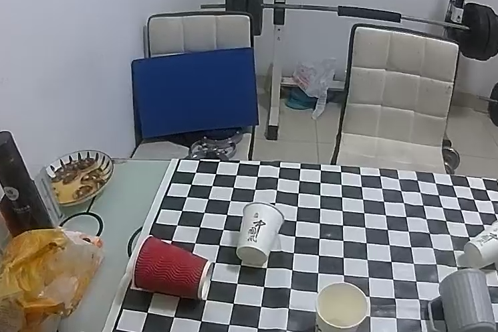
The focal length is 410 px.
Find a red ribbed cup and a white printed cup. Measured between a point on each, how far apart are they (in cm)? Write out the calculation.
Red ribbed cup: at (169, 270), depth ≈ 62.2 cm
White printed cup: at (259, 233), depth ≈ 68.3 cm
Gap across the image ≈ 15.1 cm
Depth gap = 68.3 - 62.2 = 6.1 cm
Straight-line distance = √(gap across the image² + depth gap²) = √(15.1² + 6.1²) = 16.3 cm
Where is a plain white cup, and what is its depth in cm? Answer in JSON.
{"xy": [341, 314], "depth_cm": 54.4}
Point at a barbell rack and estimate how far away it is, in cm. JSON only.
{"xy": [369, 15], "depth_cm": 189.9}
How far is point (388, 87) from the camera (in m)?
1.370
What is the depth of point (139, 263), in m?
0.620
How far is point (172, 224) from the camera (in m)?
0.781
